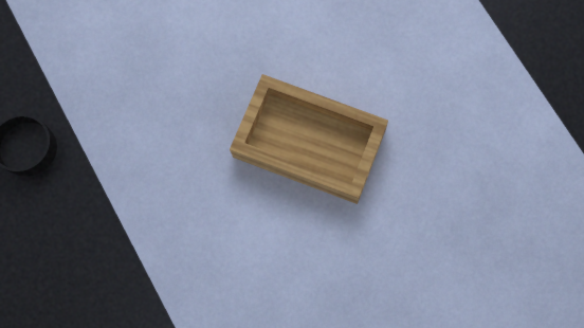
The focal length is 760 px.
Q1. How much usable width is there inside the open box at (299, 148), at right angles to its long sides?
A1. 35 mm.

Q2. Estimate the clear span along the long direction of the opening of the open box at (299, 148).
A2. 63 mm.

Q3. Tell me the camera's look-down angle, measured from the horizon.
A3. 75 degrees.

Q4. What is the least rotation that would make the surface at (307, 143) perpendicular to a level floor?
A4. 90 degrees.

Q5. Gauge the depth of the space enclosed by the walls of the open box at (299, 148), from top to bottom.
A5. 11 mm.

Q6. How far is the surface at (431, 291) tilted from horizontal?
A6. 0 degrees.

